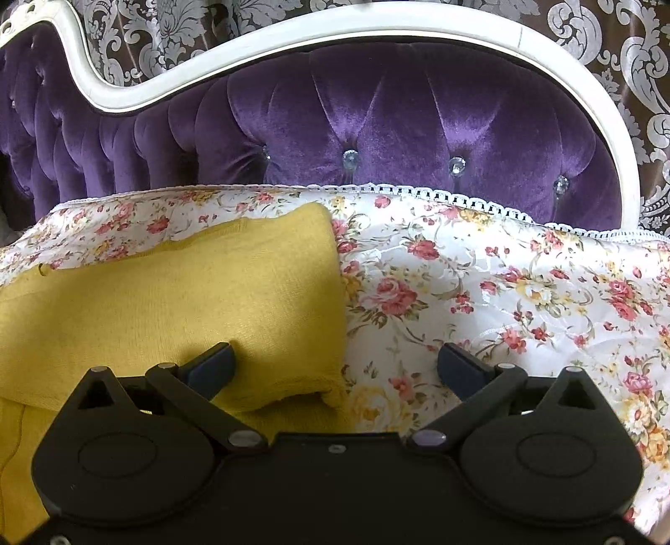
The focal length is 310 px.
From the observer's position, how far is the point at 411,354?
136 mm

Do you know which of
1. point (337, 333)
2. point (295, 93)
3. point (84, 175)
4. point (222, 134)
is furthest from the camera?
point (84, 175)

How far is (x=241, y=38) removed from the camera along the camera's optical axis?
250 mm

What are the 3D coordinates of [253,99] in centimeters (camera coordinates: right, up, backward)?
(-8.0, 16.5, -25.1)

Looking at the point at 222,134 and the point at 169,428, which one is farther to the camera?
the point at 222,134

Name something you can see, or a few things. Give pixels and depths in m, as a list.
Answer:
- tufted purple velvet headboard (377, 118): 0.230 m
- yellow knit garment (176, 302): 0.160 m
- floral bedspread (482, 285): 0.175 m

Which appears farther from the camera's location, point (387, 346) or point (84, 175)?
point (84, 175)

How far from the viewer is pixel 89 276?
0.196 meters

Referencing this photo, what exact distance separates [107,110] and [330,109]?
388 millimetres

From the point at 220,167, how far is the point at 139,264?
0.481 ft

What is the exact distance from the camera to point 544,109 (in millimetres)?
188

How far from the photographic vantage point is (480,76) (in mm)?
193

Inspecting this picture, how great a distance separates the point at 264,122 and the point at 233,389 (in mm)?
239

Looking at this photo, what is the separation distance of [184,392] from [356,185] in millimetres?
215

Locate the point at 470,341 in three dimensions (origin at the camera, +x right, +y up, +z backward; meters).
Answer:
(0.065, -0.032, -0.143)

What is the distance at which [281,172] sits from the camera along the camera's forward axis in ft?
0.911

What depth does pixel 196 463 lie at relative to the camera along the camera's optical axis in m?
0.046

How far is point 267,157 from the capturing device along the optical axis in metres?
0.277
